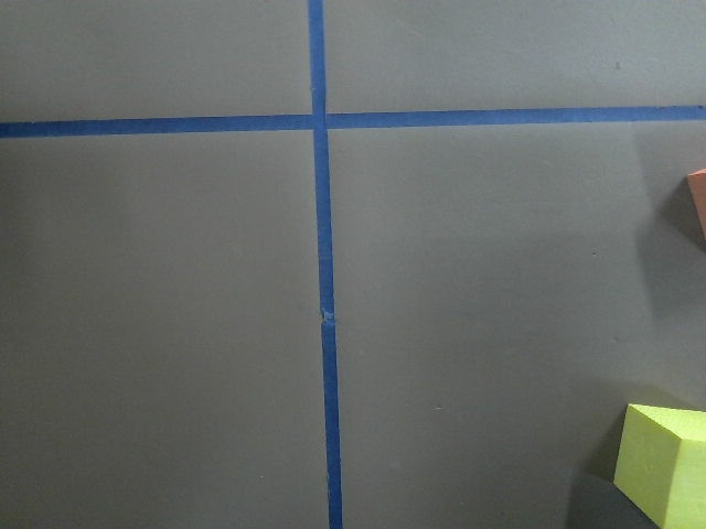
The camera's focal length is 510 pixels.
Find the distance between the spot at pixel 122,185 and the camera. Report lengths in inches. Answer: That's 13.6 inches.
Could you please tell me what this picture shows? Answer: It shows a grey surface marked with crossing strips of blue tape, with a yellow-green block at the lower right and part of a reddish object at the right edge.
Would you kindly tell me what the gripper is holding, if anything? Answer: Nothing that can be seen
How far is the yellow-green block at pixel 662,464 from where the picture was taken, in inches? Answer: It's about 12.9 inches away.
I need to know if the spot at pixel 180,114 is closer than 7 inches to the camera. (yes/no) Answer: no
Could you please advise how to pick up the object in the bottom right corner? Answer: Grip opposite sides gently
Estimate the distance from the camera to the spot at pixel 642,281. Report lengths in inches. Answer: I'd say 14.4 inches.
